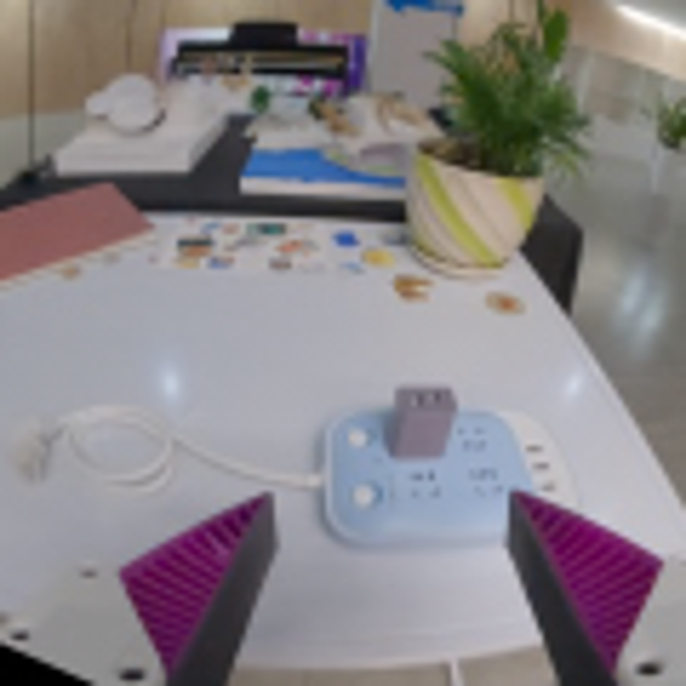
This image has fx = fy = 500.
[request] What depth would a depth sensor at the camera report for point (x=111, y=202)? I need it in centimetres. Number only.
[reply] 72.2
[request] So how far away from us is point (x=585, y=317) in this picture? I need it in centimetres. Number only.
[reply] 224.6
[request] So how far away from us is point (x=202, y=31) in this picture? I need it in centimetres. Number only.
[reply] 463.3
